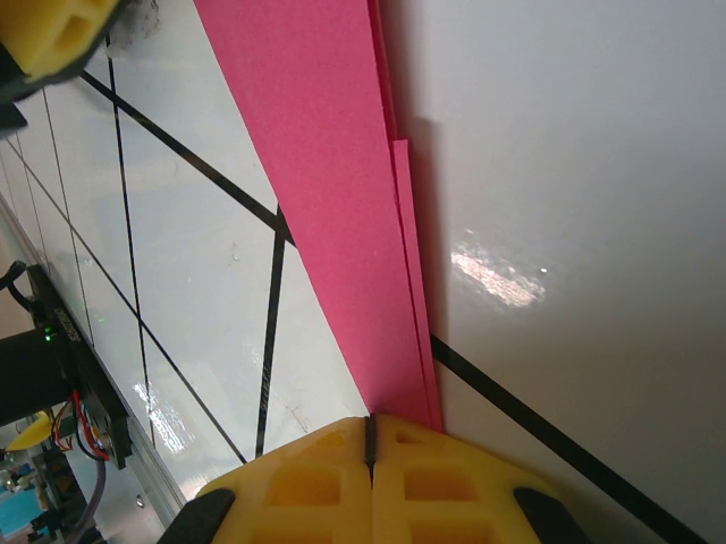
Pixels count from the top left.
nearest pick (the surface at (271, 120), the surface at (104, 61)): surface at (271, 120)
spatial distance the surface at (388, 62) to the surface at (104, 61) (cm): 13
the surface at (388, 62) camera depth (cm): 7
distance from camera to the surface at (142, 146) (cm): 15
